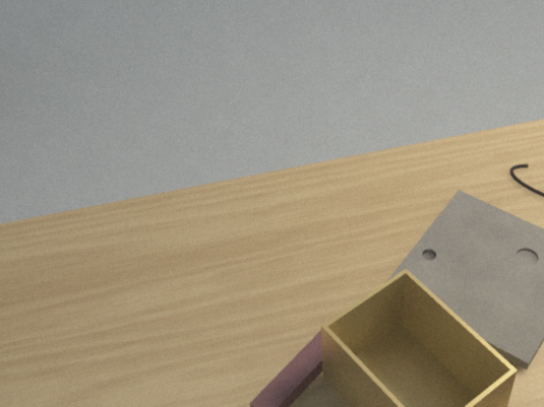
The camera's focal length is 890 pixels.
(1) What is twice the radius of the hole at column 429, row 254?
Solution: 1.6 centimeters
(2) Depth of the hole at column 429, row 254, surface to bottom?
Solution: 0.7 centimeters
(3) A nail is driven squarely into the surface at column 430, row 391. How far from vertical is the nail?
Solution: 0 degrees
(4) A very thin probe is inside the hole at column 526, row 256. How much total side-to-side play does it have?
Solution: 2.5 centimeters
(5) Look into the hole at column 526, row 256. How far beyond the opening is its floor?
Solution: 0.4 centimeters
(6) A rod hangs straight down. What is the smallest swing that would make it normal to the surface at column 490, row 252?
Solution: 0 degrees
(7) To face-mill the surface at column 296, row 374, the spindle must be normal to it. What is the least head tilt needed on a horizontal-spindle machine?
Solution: 90 degrees
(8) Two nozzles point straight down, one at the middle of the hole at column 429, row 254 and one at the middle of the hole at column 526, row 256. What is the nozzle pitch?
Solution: 10.8 centimeters
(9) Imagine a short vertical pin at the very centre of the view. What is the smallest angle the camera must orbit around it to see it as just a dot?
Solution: 42 degrees
